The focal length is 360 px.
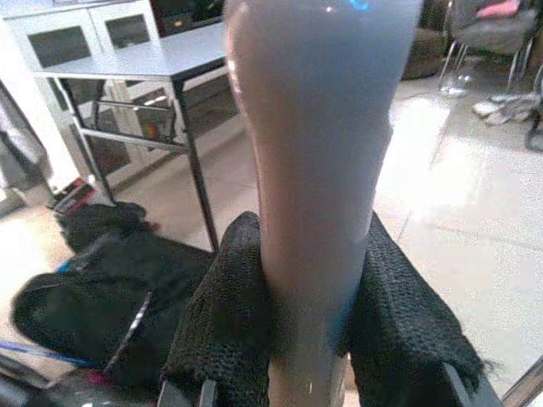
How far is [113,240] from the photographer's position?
1.006 m

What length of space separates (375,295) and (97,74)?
3.599 feet

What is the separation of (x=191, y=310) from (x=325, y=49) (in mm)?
49

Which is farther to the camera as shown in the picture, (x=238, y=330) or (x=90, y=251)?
(x=90, y=251)

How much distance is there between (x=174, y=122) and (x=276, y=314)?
101.2 centimetres

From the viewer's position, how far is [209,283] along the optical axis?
0.066 m

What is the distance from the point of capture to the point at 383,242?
0.243 ft

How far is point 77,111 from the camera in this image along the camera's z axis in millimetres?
1238

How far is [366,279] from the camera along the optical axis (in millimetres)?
66

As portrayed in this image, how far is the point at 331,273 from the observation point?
0.060m

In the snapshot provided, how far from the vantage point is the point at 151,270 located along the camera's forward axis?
0.854 m

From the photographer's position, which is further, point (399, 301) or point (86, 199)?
point (86, 199)

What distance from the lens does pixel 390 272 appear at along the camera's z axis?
66 millimetres

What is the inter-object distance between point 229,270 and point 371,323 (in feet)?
0.088

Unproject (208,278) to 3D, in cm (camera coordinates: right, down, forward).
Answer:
(-1.2, 1.5, 6.9)

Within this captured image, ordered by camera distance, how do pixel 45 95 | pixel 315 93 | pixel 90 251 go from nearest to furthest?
pixel 315 93
pixel 90 251
pixel 45 95

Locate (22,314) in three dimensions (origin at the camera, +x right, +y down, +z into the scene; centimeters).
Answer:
(-51.6, 23.0, 73.4)

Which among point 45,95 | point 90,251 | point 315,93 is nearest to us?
point 315,93

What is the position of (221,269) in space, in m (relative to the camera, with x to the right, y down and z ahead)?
(-0.010, 0.013, 0.068)

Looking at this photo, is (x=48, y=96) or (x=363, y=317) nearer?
(x=363, y=317)

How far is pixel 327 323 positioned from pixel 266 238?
20 mm

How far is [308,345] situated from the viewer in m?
0.070
